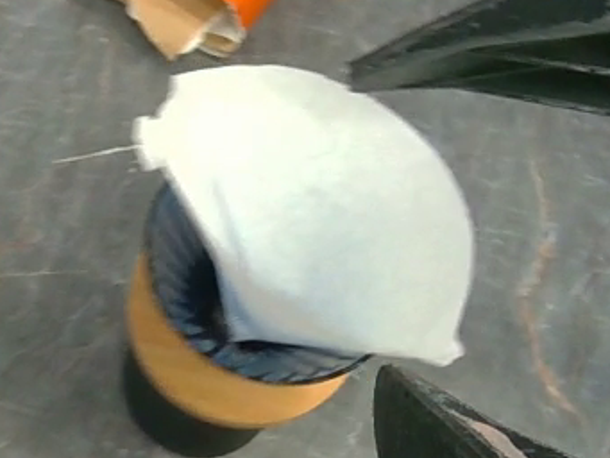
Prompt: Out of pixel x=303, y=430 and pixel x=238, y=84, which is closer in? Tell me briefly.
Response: Pixel x=238, y=84 is closer to the camera.

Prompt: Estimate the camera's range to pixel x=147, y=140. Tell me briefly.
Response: That's 9.4 in.

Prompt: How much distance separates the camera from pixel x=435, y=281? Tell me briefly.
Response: About 9.5 in from the camera.

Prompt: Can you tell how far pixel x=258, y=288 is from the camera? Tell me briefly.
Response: Its depth is about 8.7 in.

